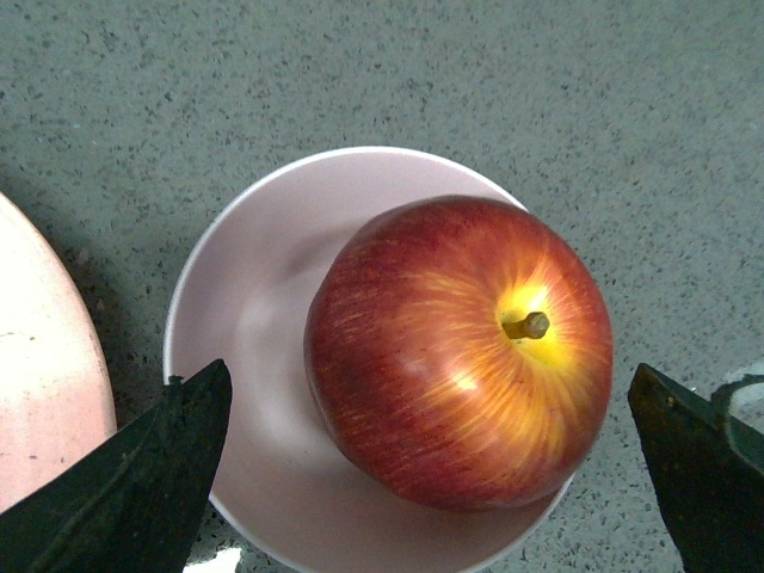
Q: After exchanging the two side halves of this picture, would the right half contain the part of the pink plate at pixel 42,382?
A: yes
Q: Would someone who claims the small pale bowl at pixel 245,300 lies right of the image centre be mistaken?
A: yes
